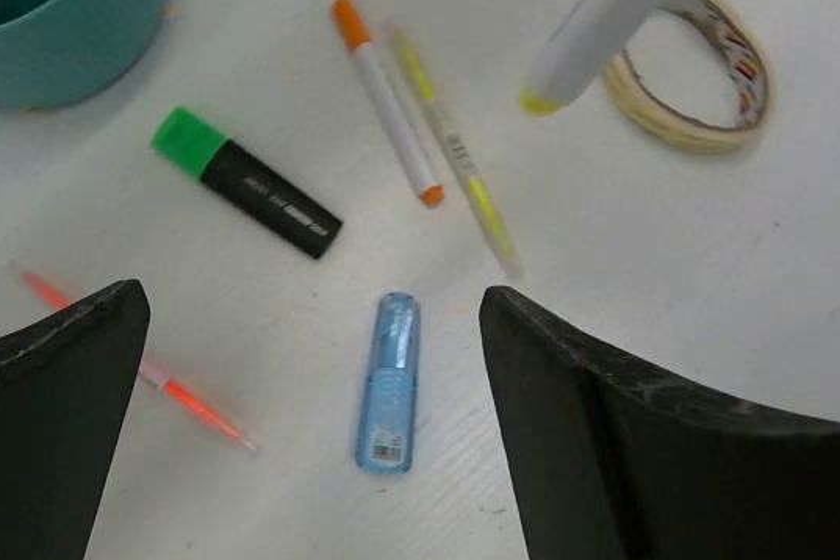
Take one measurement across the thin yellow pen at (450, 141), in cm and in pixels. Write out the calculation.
True span ≈ 15.1 cm
Endpoints: (389, 20), (515, 268)
Span in the image = √((515 − 389)² + (268 − 20)²) = 278 px
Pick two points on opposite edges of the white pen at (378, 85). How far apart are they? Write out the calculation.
True span ≈ 12.3 cm
Endpoints: (338, 1), (436, 204)
Span in the image = √((436 − 338)² + (204 − 1)²) = 225 px
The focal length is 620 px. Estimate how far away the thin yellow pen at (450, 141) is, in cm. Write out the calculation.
Distance from the camera = focal length × true span / span in the image = 620 × 15.1 / 278 = 33.7 cm
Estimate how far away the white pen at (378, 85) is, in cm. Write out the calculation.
Distance from the camera = focal length × true span / span in the image = 620 × 12.3 / 225 = 33.9 cm
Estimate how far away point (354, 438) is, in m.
0.299
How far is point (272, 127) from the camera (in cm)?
32.8
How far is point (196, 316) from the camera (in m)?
0.309
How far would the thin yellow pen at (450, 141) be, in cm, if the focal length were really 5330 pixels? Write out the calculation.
Distance from the camera = focal length × true span / span in the image = 5330 × 15.1 / 278 = 289.5 cm
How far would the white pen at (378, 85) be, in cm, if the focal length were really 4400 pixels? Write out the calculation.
Distance from the camera = focal length × true span / span in the image = 4400 × 12.3 / 225 = 240.5 cm
